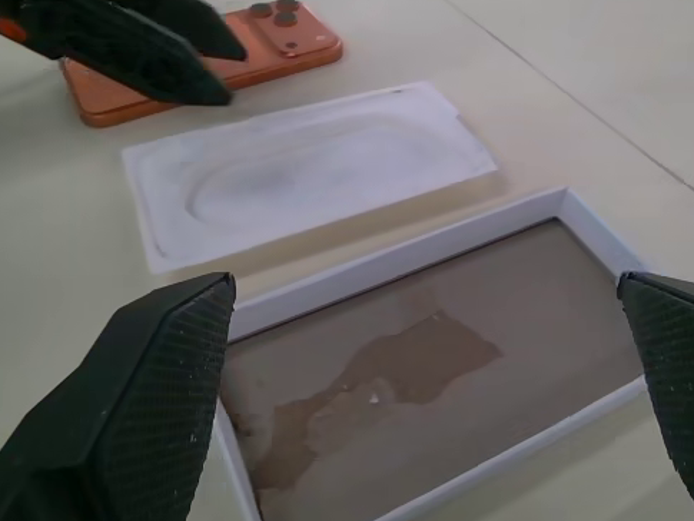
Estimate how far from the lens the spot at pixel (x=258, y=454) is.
around 19.8 centimetres
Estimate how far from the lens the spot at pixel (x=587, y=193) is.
around 28.1 centimetres
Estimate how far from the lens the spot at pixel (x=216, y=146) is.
around 30.8 centimetres
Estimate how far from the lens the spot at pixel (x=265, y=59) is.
around 34.5 centimetres
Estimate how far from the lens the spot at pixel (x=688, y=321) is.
around 7.7 centimetres
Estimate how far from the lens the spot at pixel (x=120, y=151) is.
around 31.3 centimetres
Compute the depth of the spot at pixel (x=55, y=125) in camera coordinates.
around 33.2 centimetres
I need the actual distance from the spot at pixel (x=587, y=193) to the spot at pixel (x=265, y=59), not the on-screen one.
around 20.4 centimetres
